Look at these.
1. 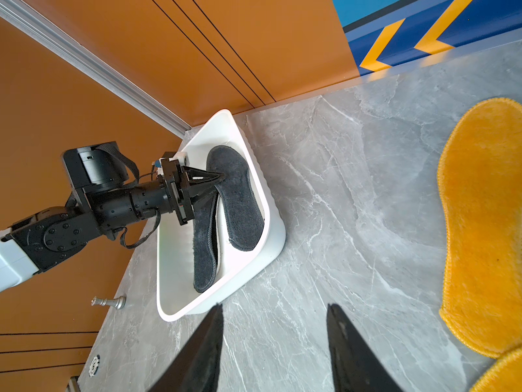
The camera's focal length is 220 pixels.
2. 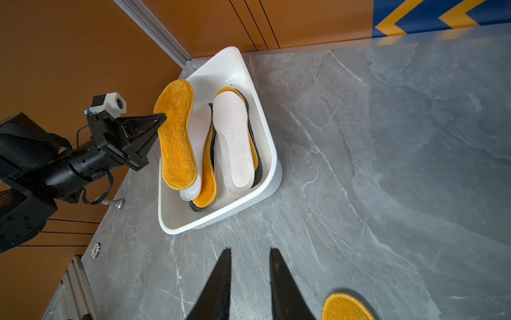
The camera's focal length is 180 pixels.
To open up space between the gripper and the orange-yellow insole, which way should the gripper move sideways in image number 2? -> right
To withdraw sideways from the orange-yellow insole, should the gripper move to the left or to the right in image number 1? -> left
